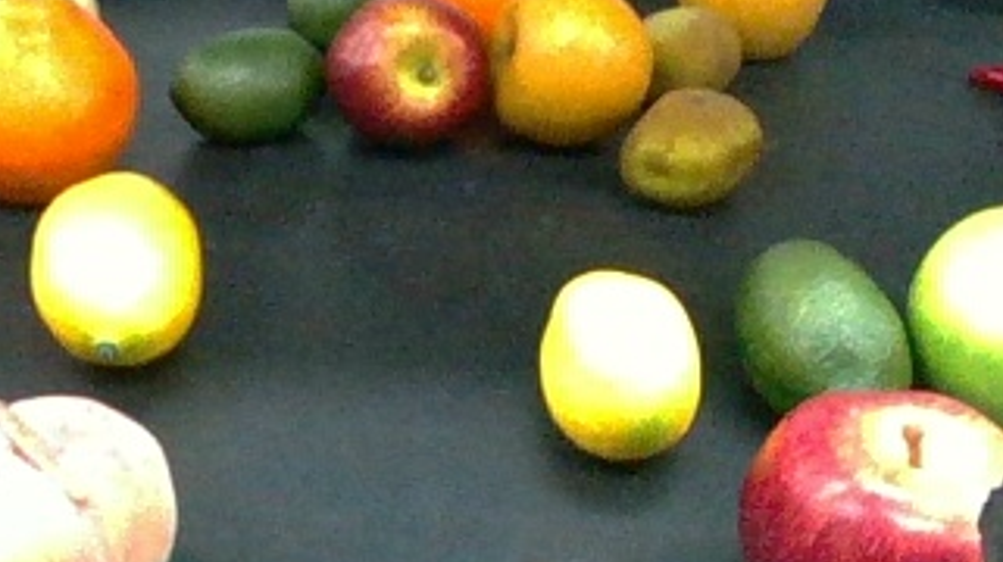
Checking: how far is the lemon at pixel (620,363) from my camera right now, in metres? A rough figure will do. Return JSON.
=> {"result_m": 0.42}
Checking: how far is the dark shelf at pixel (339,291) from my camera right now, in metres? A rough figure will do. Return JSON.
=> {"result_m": 0.55}
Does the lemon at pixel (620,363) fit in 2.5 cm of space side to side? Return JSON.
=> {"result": false}
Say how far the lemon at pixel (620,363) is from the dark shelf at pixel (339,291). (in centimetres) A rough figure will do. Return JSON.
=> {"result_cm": 16}
